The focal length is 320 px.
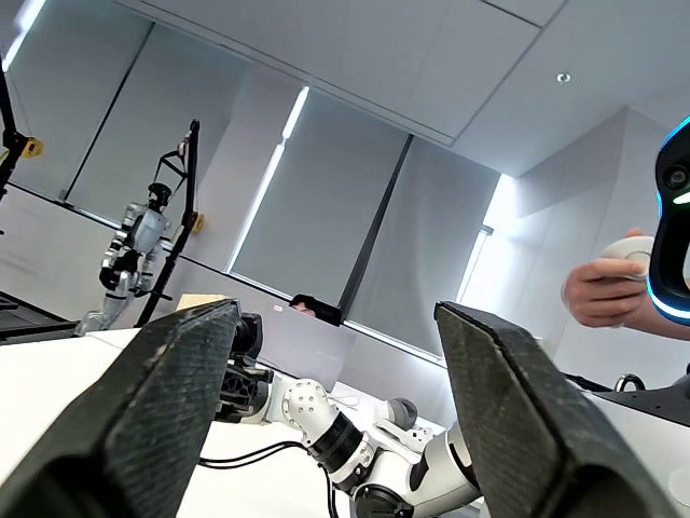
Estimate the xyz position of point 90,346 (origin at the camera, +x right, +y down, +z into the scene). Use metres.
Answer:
(-0.566, 0.142, 0.729)

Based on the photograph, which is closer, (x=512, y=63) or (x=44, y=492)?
(x=44, y=492)

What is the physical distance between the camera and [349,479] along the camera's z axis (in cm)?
37.5

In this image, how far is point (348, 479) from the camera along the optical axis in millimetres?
375

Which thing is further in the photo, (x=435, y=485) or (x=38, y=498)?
(x=435, y=485)

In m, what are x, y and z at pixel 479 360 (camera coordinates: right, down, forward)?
(0.030, 0.017, 0.072)

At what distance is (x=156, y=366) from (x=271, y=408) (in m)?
0.347

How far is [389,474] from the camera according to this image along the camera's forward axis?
14.59 inches

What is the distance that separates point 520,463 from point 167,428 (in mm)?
65

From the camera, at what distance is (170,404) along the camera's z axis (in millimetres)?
63

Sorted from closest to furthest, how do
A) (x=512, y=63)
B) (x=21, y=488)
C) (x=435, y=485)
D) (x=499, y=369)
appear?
1. (x=21, y=488)
2. (x=499, y=369)
3. (x=435, y=485)
4. (x=512, y=63)

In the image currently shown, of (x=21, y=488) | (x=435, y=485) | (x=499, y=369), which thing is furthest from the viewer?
(x=435, y=485)

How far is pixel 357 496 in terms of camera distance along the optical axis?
14.55 inches

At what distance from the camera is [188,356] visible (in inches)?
2.75

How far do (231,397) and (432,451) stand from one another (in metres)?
0.217

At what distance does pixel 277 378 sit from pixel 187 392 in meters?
0.340

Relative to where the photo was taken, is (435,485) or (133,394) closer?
(133,394)

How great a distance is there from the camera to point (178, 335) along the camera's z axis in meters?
0.067

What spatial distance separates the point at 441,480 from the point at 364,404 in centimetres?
84.2

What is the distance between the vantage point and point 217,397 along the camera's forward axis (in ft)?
0.286

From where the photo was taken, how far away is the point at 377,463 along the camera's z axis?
1.267 feet

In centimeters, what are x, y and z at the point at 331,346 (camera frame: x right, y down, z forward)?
(-4.5, 21.4, 108.7)

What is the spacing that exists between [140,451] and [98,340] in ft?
2.985
